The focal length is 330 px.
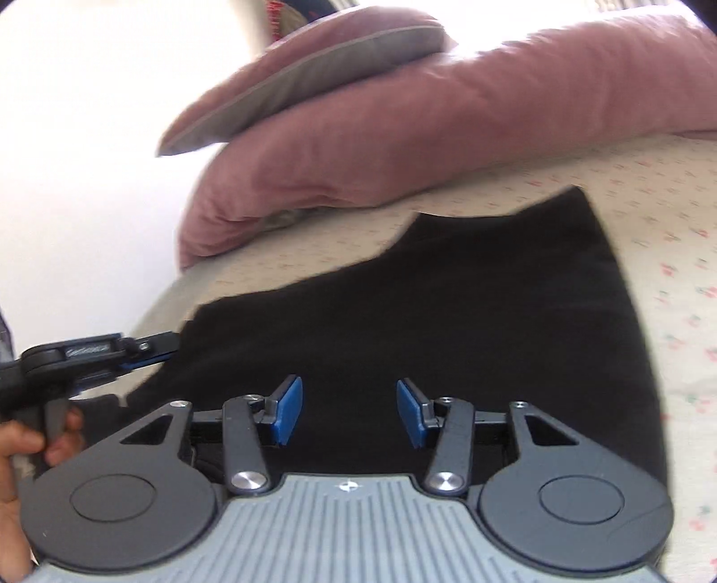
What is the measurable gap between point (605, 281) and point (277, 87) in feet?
1.945

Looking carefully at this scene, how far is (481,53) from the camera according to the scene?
32.0 cm

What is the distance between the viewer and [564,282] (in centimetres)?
19.7

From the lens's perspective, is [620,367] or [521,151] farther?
[521,151]

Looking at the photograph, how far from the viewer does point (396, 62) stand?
42.8 cm

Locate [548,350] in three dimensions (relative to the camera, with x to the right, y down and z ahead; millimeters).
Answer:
(118, 24, 173)

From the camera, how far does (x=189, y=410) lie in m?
0.084

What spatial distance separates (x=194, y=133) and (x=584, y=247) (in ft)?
2.480

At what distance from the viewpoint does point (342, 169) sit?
1.498ft

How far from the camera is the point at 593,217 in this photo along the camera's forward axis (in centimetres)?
21.6

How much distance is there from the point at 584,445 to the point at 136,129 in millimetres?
1699

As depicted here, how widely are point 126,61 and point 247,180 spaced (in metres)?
1.378

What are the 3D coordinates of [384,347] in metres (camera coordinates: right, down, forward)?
(0.026, 0.028, 0.246)

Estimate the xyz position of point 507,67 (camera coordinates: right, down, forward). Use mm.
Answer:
(195, -296, 299)

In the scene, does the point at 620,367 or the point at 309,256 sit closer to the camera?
the point at 620,367

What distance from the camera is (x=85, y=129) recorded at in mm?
914

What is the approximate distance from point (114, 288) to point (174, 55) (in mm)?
1262

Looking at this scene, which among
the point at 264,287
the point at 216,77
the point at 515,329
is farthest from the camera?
the point at 216,77

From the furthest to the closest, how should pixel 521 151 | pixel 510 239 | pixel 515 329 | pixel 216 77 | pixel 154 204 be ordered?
1. pixel 216 77
2. pixel 154 204
3. pixel 521 151
4. pixel 510 239
5. pixel 515 329

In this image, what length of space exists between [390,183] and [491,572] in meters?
0.461

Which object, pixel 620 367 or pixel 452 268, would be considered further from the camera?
pixel 452 268

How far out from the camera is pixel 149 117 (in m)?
1.179

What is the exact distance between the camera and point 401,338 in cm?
24.6
